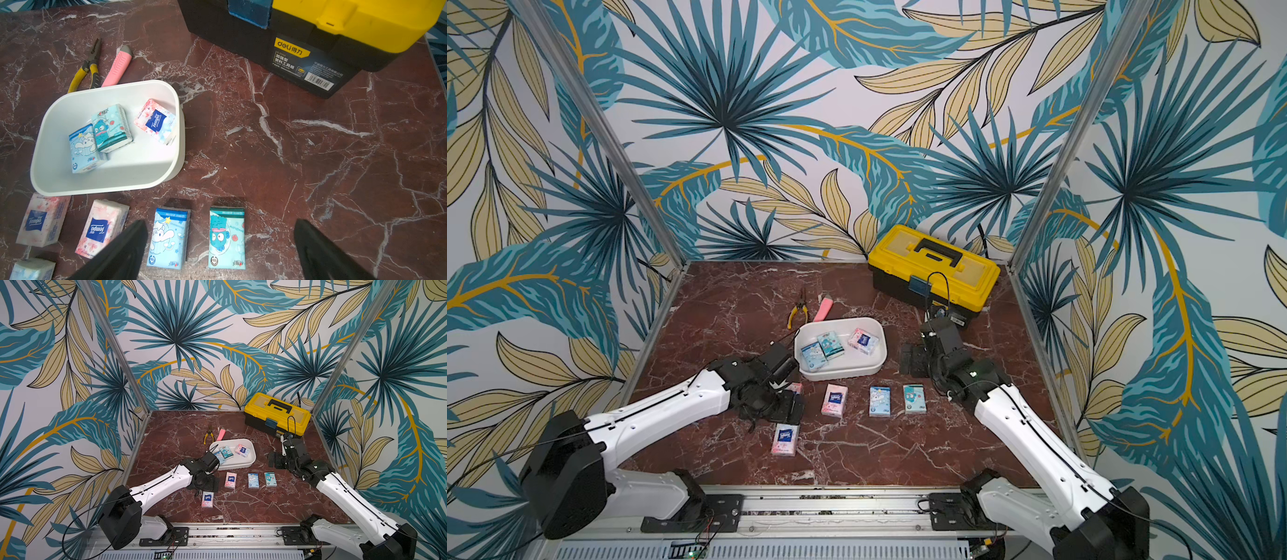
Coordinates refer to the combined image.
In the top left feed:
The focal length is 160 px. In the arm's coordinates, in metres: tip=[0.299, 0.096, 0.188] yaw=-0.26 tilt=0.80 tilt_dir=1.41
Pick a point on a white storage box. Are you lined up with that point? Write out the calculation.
White storage box: pixel (97, 187)
Where the gripper would land if lowered straight down: (230, 208)
Offset right in the picture ≈ -0.198 m
Offset up in the picture ≈ 0.026 m
Picture right, in the arm's axes = (cos(yaw), sin(yaw)) = (cos(-0.26), sin(-0.26)) = (0.966, -0.257)
Picture up, in the arm's axes = (-sin(yaw), cos(yaw)) = (0.257, 0.966)
Move = offset right × picture right + offset up × picture up = -0.198 × (0.966, -0.257) + 0.026 × (0.257, 0.966) = (-0.185, 0.076) m
Target = tip + move = (0.299, 0.096) + (-0.185, 0.076) = (0.114, 0.172) m
Distance to move = √((-0.185)² + 0.076²) = 0.200 m
Lined up (within 0.02 m)? 0.200 ≥ 0.02, so no
